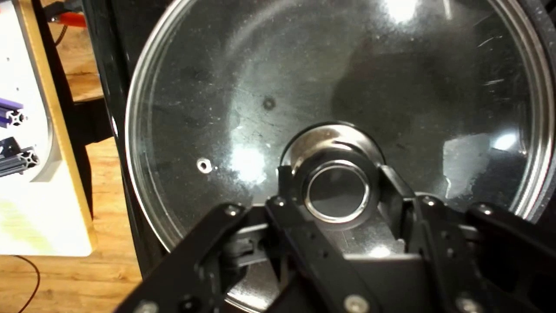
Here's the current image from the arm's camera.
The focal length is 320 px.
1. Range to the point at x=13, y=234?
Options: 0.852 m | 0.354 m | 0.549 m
0.549 m
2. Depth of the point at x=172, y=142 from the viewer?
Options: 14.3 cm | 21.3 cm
21.3 cm
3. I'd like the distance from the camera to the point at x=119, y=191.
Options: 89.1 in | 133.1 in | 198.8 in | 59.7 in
59.7 in
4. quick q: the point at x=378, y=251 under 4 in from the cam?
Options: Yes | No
No
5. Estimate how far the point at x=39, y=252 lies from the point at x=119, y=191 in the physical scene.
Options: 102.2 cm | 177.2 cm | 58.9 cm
102.2 cm
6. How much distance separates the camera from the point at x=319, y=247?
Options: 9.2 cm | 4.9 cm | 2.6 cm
9.2 cm
